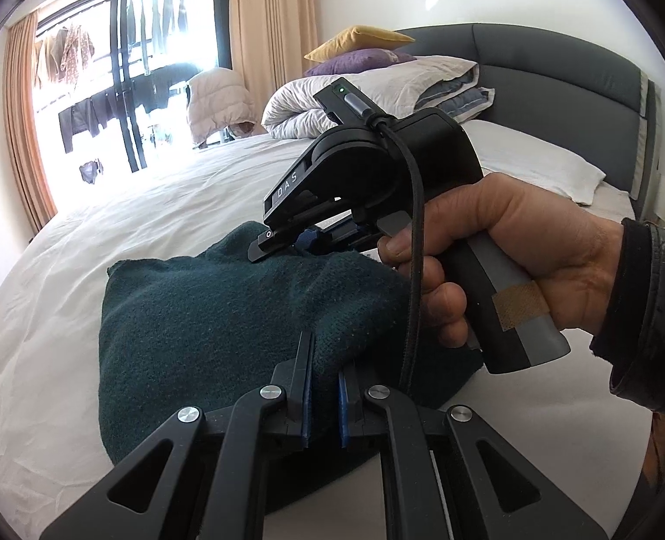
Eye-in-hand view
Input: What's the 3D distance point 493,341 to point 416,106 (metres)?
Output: Approximately 0.863 metres.
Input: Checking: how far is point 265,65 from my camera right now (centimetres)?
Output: Approximately 169.6 centimetres.
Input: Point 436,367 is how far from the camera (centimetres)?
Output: Approximately 14.4 centimetres.
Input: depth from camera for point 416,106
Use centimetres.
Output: Approximately 73.0 centimetres.
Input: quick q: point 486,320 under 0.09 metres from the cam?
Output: No.
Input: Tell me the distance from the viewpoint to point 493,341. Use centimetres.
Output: Approximately 11.2 centimetres.
